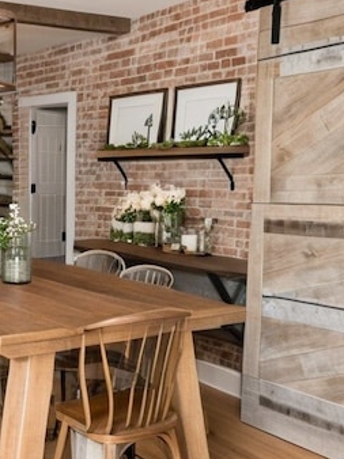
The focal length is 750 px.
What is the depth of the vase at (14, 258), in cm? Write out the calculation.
Edges: (21, 235), (21, 284)
True size ~ 25.1 cm
Size in the image = 284 - 235 = 49 px
Distance from the camera = focal length * true size / size in the image = 750 * 25.1 / 49 = 384.2 cm
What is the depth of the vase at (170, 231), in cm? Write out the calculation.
Edges: (172, 211), (169, 250)
True size ~ 27.0 cm
Size in the image = sqrt((172 - 169)**2 + (250 - 211)**2) = 39 px
Distance from the camera = focal length * true size / size in the image = 750 * 27.0 / 39 = 519.2 cm
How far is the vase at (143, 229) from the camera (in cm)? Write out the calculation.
Edges: (144, 212), (144, 246)
True size ~ 24.8 cm
Size in the image = 246 - 212 = 34 px
Distance from the camera = focal length * true size / size in the image = 750 * 24.8 / 34 = 547.1 cm
